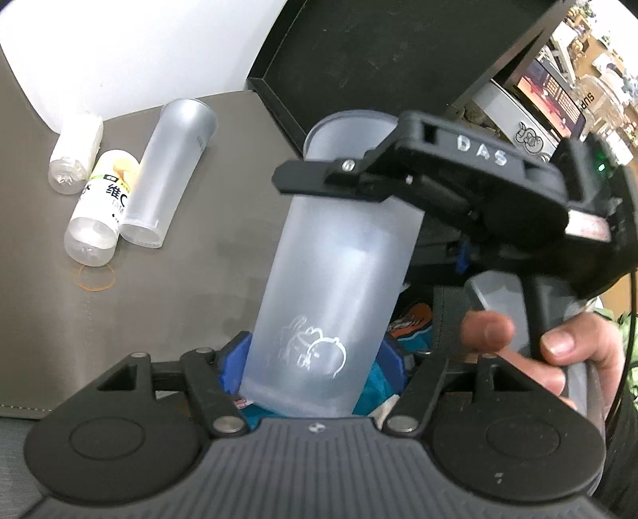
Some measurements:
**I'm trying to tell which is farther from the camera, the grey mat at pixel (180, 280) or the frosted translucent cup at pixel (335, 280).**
grey mat

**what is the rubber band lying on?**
the grey surface

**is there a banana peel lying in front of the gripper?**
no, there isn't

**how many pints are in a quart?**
there are two pints in a quart.

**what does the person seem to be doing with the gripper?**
they seem to be using the hand-held gripper to hold or move a frosted cup.

